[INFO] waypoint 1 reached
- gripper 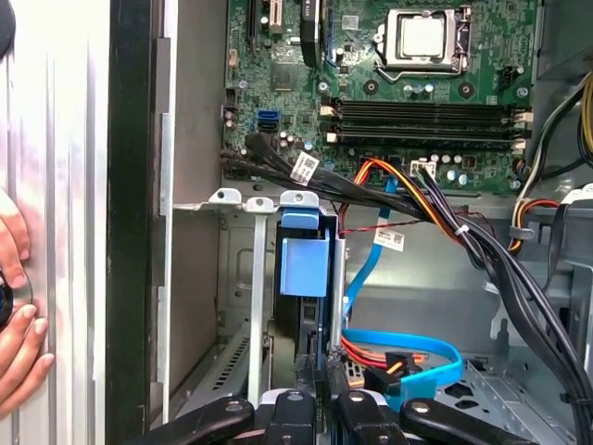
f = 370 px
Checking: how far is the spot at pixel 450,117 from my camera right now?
28.6 cm
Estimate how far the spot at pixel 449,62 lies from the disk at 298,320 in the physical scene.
23.9 cm
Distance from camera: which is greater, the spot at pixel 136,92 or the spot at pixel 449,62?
The spot at pixel 449,62
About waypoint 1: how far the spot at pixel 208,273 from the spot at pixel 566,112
30.5 cm
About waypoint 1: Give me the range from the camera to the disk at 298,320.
17.5 cm
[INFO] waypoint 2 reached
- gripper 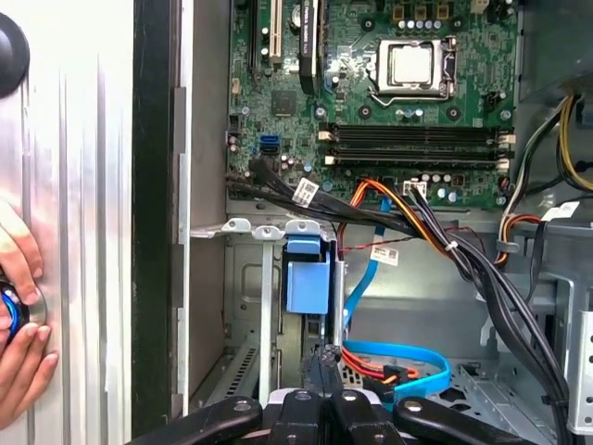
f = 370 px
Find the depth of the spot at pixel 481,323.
33.8 cm
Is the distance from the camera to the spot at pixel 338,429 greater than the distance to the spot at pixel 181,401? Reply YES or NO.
NO
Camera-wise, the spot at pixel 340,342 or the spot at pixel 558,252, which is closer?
The spot at pixel 340,342
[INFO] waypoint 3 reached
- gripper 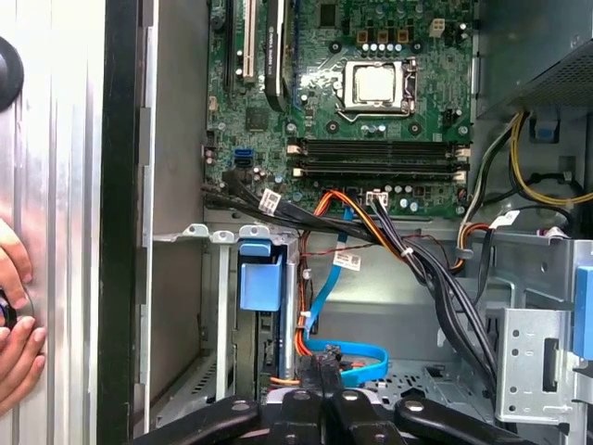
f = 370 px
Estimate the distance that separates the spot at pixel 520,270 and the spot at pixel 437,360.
15.3 cm
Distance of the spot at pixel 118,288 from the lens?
19.6 cm
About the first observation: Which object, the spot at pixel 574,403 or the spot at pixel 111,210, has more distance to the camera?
The spot at pixel 574,403
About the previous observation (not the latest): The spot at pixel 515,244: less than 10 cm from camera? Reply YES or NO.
NO
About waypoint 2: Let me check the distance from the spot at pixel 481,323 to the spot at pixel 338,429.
28.6 cm
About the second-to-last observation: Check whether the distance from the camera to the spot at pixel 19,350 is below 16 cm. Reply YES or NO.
NO
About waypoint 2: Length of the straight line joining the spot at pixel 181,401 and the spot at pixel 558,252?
25.4 cm
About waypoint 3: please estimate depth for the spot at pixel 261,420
11.0 cm
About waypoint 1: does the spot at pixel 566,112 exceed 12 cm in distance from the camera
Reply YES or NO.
YES
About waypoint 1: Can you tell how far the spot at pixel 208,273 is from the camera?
29.7 cm
